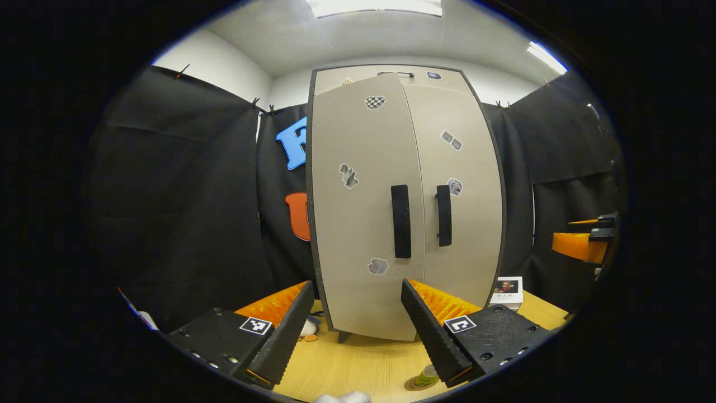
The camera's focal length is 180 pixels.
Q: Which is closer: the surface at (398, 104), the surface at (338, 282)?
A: surface at (398, 104)
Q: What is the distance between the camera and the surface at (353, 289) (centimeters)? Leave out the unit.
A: 38.1
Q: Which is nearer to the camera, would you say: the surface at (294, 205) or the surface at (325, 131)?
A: surface at (325, 131)
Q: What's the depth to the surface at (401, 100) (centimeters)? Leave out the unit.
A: 32.3
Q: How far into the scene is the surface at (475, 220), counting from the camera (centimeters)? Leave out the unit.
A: 32.8
